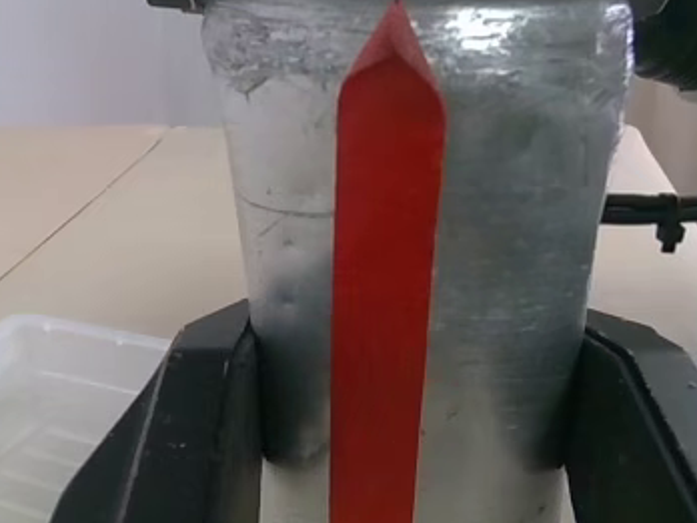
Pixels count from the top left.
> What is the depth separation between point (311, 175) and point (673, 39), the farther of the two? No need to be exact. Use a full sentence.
The extra depth of point (673, 39) over point (311, 175) is 0.18 metres.
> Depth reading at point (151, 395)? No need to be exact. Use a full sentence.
Point (151, 395) has a depth from the camera of 0.08 metres.
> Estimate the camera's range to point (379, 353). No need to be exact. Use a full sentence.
In camera coordinates, point (379, 353) has a depth of 0.08 metres.
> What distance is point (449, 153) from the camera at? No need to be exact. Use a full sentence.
Point (449, 153) appears at a camera distance of 0.07 metres.
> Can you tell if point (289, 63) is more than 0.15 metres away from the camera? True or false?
false
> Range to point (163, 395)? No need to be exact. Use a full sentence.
Seen from the camera, point (163, 395) lies at a depth of 0.07 metres.
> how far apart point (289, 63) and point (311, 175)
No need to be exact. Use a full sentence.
Between point (289, 63) and point (311, 175), the distance is 0.01 metres.
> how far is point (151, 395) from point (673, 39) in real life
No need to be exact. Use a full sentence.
The Euclidean distance from point (673, 39) to point (151, 395) measures 0.23 metres.
